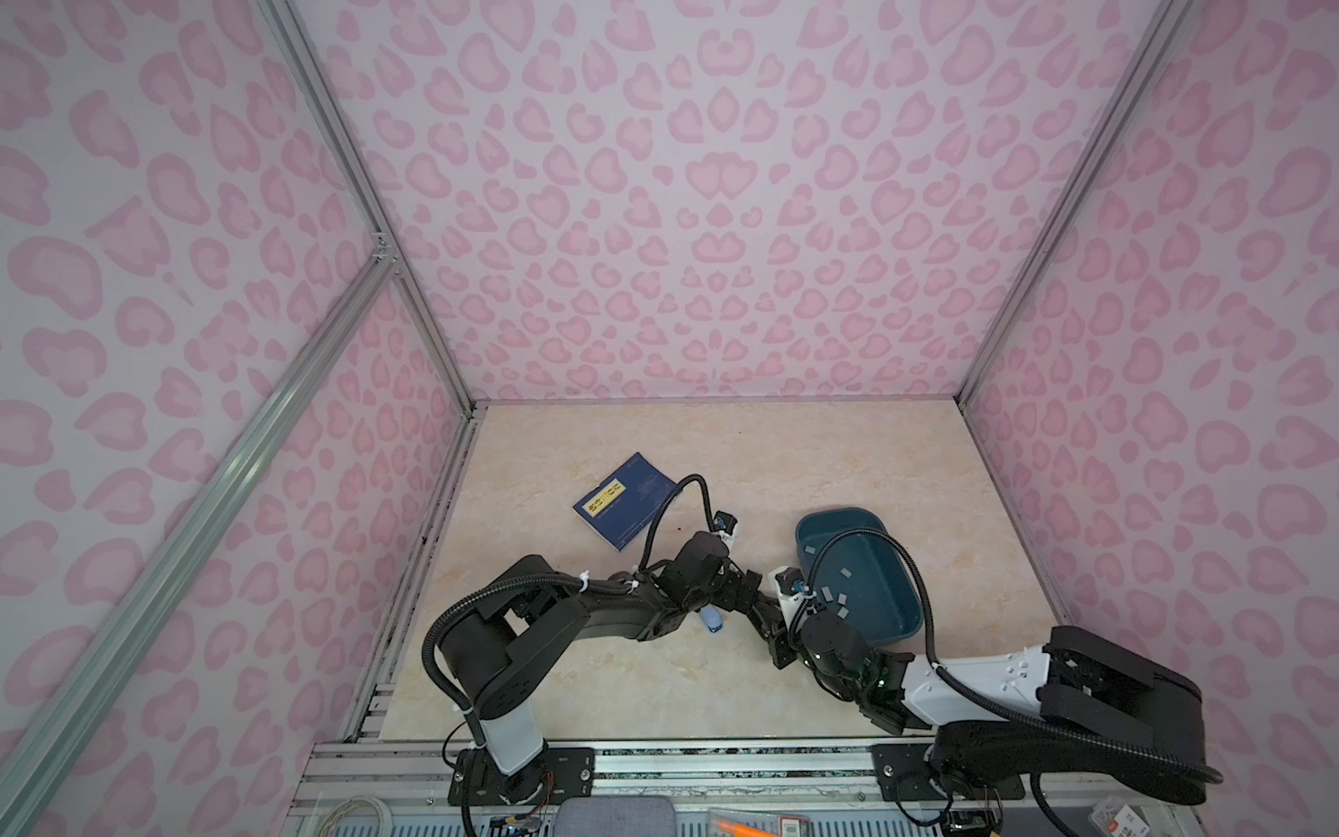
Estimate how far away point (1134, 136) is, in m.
0.792
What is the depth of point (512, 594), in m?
0.500
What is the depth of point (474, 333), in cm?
112.3
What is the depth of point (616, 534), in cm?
99.9
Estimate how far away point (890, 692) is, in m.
0.622
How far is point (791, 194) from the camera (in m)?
0.913
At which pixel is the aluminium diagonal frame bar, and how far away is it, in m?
(277, 418), 0.673 m
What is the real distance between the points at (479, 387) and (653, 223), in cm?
58.9
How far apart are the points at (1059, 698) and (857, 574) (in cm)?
50.2
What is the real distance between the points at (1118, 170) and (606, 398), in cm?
103.2
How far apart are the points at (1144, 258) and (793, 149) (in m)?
0.558
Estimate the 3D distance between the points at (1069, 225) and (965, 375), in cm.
38.0
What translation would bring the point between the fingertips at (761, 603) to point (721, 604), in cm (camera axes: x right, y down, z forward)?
-6.7, -0.7, -2.7
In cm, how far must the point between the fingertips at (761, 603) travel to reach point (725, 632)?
8.8
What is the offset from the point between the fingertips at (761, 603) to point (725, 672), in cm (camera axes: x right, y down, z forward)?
-5.9, 10.8, -0.8
